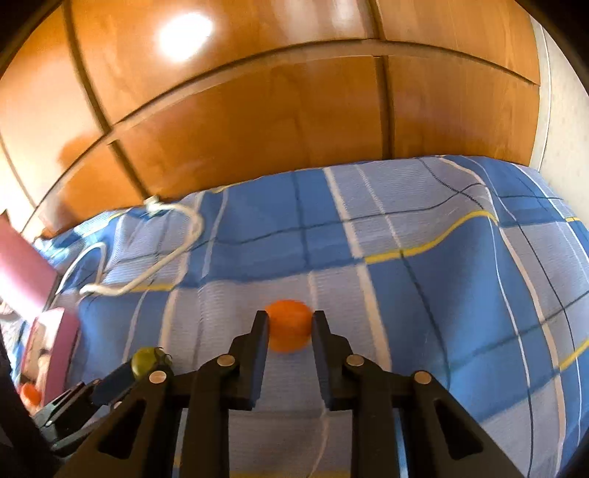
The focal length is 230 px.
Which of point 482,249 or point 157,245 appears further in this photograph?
point 157,245

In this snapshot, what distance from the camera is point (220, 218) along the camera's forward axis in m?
0.244

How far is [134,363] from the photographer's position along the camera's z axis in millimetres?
125

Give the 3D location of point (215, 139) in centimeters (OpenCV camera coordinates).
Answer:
(-9.9, -15.5, 26.2)

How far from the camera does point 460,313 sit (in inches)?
4.15

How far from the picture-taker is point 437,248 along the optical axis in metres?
0.157

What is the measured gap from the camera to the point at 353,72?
19.6 centimetres

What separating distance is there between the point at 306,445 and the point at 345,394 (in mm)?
73

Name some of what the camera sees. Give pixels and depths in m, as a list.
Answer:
- bedspread (442,294): 0.125 m
- green fruit (145,360): 0.127 m
- orange fruit (289,325): 0.122 m

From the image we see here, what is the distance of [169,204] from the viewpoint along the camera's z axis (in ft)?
0.953

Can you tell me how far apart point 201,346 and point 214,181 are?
24.1 centimetres

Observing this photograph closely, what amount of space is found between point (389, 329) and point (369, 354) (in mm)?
22

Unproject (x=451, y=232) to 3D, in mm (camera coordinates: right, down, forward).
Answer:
(136, -20, 155)

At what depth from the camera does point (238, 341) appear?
94mm

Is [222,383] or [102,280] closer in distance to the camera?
[222,383]

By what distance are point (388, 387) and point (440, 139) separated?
34.6 centimetres

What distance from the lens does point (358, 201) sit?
21.8 centimetres

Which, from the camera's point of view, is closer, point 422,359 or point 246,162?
point 422,359
